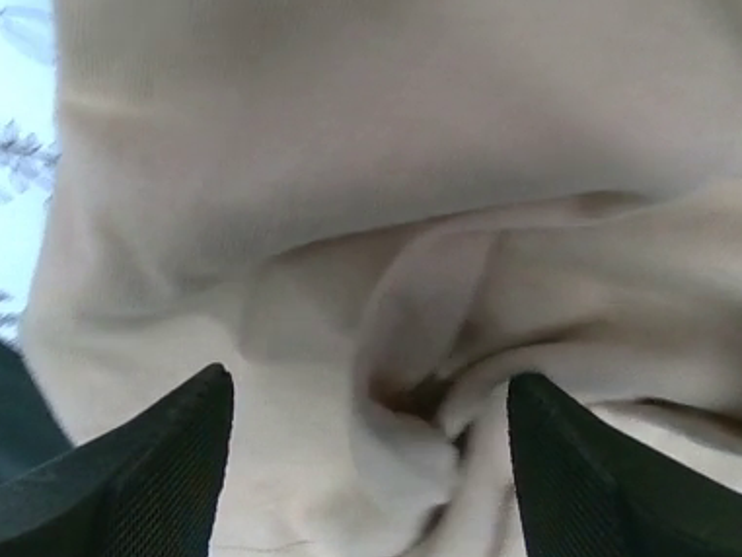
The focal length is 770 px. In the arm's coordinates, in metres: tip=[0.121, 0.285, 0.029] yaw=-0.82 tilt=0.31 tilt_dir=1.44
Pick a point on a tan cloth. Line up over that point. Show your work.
Tan cloth: at (448, 98)
Going straight down, the gripper lands at: (368, 377)
Offset right in the picture ~ 0.014 m
Offset up in the picture ~ 0.062 m
Picture right, in the arm's axes = (cos(yaw), sin(yaw)) = (cos(-0.82), sin(-0.82)) = (0.682, -0.731)
Picture up, in the arm's axes = (-sin(yaw), cos(yaw)) = (0.731, 0.682)
Move = offset right * picture right + offset up * picture up = 0.014 * (0.682, -0.731) + 0.062 * (0.731, 0.682) = (0.055, 0.032) m
Target = tip + move = (0.121, 0.285) + (0.055, 0.032) = (0.176, 0.317) m
Length of the move = sqrt(0.055**2 + 0.032**2) = 0.064 m
Lined up to begin with (within 0.02 m)? 0.064 >= 0.02, so no
